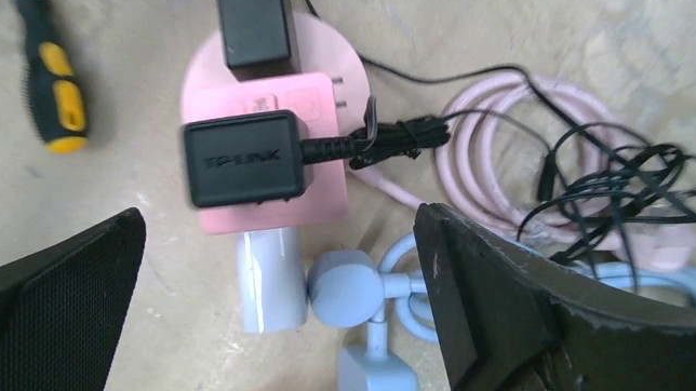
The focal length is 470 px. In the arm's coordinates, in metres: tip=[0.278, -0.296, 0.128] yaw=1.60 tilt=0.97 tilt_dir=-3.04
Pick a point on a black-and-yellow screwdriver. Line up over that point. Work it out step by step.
Black-and-yellow screwdriver: at (51, 85)
Spot straight below the gripper: (298, 208)
Gap right in the image ≈ -0.142 m
Gap up in the image ≈ 0.063 m
Image right, in the arm's axes = (cos(yaw), sin(yaw)) = (cos(1.60), sin(1.60)) = (-0.029, 1.000)
Image up, in the arm's axes = (-sin(yaw), cos(yaw)) = (-1.000, -0.029)
Move = gap right * image right + gap up * image up = -0.142 * (-0.029, 1.000) + 0.063 * (-1.000, -0.029) = (-0.059, -0.144) m
New position = tip + move = (0.278, -0.296) + (-0.059, -0.144) = (0.219, -0.440) m
Distance to move = sqrt((-0.059)^2 + (-0.144)^2) = 0.156 m
Lined up to begin with (within 0.02 m)? 0.156 >= 0.02, so no
